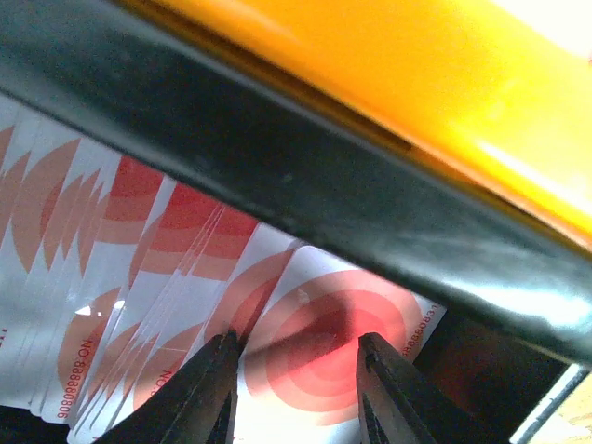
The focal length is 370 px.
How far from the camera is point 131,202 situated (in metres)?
0.083

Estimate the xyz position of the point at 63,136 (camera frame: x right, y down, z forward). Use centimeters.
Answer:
(-5.0, -1.8, 7.7)

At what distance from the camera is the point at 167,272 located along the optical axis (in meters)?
0.089

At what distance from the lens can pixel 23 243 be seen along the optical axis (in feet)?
0.269

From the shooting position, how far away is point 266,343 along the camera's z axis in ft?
0.309

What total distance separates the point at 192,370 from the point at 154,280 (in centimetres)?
2.7

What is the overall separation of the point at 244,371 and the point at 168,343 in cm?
2.1

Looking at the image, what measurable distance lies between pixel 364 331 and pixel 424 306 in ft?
0.062

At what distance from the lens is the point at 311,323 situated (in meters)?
0.095

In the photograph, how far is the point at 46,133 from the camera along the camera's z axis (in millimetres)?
76

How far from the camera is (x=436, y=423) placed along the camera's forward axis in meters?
0.054

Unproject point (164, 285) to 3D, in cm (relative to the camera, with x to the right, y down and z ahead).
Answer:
(-3.2, 1.6, 8.9)

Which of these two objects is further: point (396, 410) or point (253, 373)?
point (253, 373)

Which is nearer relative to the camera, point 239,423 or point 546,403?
point 546,403

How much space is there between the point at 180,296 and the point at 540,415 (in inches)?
3.27

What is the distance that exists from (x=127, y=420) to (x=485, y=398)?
76 millimetres

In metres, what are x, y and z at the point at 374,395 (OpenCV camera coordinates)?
(0.018, 0.039, 0.081)

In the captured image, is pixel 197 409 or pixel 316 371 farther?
pixel 316 371

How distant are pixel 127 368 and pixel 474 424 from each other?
0.081 meters

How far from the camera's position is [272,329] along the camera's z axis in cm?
9.3

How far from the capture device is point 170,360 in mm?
95
